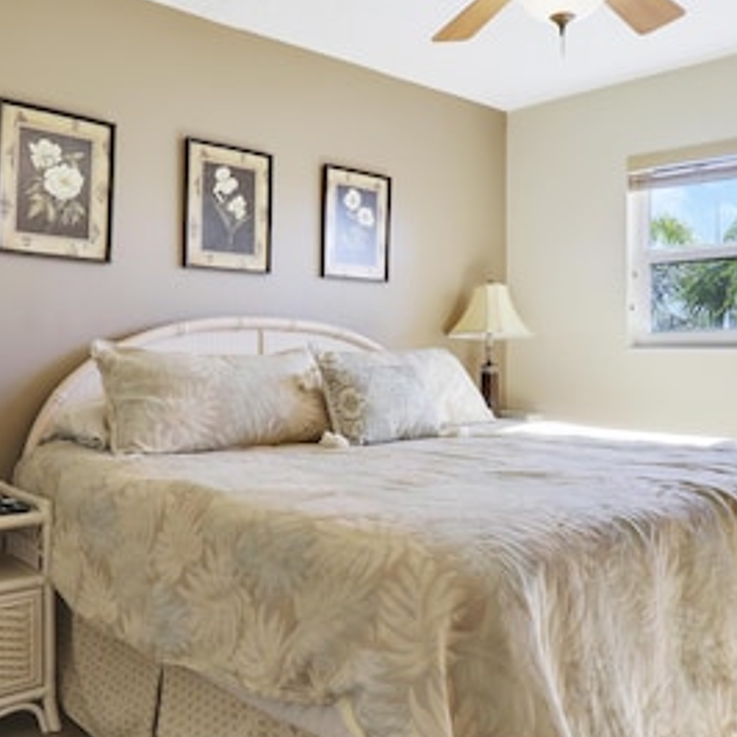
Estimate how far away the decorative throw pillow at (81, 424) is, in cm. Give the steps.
Edge pixels: (45, 436), (109, 436)
True size ≈ 20.8 cm
Size in the image = 109 − 45 = 64 px
Focal length ≈ 800 px
Distance from the camera = focal length × true size / size in the image = 800 × 20.8 / 64 = 260.0 cm
